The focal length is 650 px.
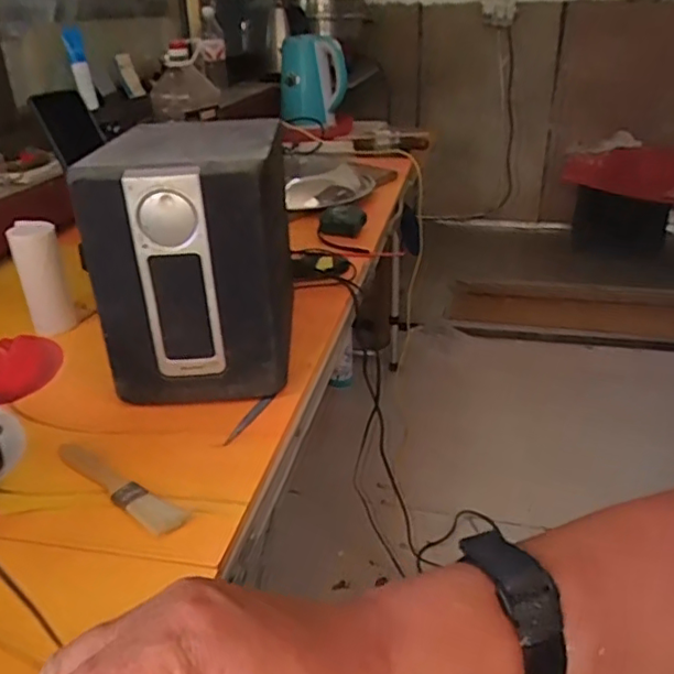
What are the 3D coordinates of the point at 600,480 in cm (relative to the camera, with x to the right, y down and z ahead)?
(66.0, 35.9, 161.7)

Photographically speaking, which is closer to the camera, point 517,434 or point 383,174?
point 383,174

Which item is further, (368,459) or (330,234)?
(368,459)

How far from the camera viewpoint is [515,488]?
163.2 cm

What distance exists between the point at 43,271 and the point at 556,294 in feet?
4.999

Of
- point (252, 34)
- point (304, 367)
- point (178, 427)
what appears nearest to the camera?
point (178, 427)

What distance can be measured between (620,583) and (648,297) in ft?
5.896

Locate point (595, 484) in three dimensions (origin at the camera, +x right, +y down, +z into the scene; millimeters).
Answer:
(644, 367, 1612)

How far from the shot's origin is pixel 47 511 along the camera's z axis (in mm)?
487

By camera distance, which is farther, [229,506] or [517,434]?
[517,434]

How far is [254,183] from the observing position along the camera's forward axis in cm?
52.0

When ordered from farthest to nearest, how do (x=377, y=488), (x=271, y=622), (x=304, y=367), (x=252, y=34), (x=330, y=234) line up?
(x=252, y=34) > (x=377, y=488) > (x=330, y=234) > (x=304, y=367) > (x=271, y=622)

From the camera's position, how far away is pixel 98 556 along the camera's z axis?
17.41 inches

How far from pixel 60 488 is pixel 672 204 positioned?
1841 millimetres

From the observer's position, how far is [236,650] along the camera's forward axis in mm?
217

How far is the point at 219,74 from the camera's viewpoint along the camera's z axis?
1857mm

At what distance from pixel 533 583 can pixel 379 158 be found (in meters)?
1.257

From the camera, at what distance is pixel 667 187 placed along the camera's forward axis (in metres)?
1.801

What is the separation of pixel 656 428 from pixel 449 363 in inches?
21.06

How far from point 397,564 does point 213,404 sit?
645 mm

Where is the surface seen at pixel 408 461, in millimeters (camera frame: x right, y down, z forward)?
(178, 314, 1622)

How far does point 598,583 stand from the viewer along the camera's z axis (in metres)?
0.280

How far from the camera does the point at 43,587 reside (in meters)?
0.419
